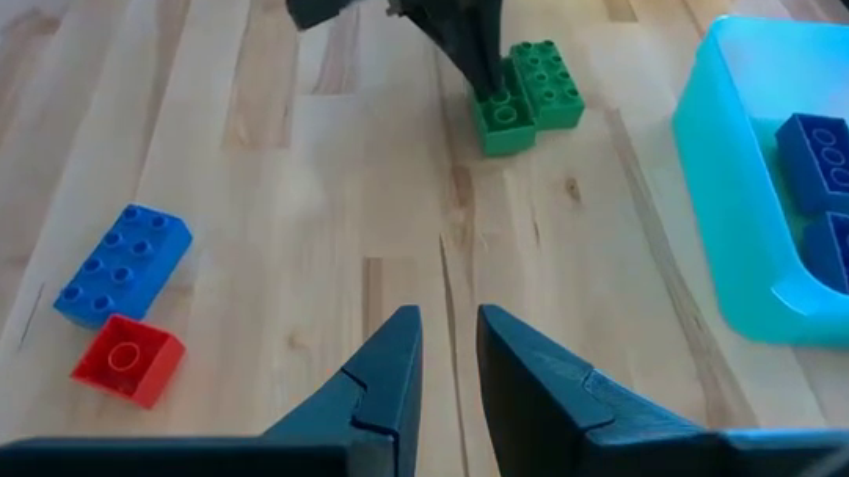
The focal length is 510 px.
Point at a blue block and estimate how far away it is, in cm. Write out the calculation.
Location: (124, 262)
Edge pixels: (84, 325), (170, 215)
Size in the image = sqrt((170 - 84)**2 + (325 - 215)**2) = 140 px
Physical size ~ 6.4 cm
Depth = focal length * physical size / size in the image = 510 * 6.4 / 140 = 23.3 cm
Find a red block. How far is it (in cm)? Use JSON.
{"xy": [131, 358], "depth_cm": 22.9}
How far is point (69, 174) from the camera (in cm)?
30.0
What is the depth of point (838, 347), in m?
0.259
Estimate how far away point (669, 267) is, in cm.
28.3
